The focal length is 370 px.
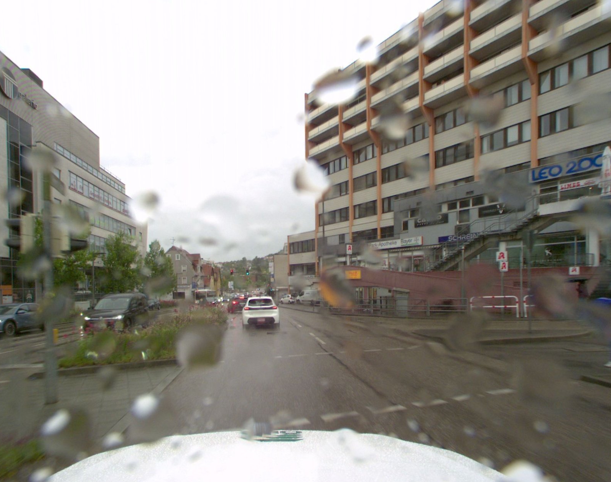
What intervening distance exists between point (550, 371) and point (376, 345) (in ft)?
14.2

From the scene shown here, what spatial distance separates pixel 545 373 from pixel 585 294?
14584 mm

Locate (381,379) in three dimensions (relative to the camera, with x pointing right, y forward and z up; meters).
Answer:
(1.34, 6.56, -2.45)

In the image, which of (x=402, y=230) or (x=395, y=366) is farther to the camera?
(x=402, y=230)

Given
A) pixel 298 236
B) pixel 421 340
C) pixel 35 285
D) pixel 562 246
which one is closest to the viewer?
pixel 421 340

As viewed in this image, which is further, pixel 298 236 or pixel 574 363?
pixel 298 236

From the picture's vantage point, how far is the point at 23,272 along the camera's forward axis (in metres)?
32.9

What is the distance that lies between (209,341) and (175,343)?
104 inches

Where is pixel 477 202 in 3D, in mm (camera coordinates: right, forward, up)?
(14359, 33934, 3007)

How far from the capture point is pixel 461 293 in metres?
23.1

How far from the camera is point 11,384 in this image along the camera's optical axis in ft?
20.6

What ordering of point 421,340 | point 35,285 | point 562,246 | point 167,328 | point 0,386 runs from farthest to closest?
point 35,285 → point 562,246 → point 421,340 → point 167,328 → point 0,386

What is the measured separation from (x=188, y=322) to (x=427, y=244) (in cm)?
2954

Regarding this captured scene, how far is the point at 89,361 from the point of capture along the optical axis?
23.7ft

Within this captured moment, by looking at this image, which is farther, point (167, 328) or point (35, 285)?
point (35, 285)

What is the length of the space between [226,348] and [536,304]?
62.8 ft

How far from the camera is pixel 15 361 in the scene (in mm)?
8962

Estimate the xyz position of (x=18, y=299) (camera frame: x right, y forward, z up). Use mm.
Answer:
(-29482, 34886, -5776)

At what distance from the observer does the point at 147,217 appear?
7336cm

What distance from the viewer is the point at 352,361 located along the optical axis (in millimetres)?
8215

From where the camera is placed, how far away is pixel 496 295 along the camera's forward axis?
21525 millimetres

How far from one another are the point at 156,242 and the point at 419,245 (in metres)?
49.5

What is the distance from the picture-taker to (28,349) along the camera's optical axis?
11.2m
